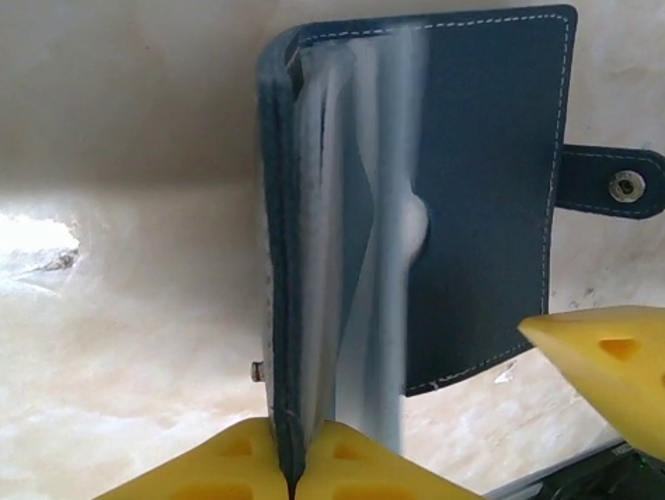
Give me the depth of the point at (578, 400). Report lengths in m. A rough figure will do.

0.34 meters

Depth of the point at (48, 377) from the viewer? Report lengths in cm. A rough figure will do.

13 centimeters

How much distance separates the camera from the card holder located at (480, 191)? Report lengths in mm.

149 millimeters

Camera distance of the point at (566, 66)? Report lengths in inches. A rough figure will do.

6 inches

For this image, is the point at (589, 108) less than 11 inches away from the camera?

Yes

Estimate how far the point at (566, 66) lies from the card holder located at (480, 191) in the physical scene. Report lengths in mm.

42 millimeters

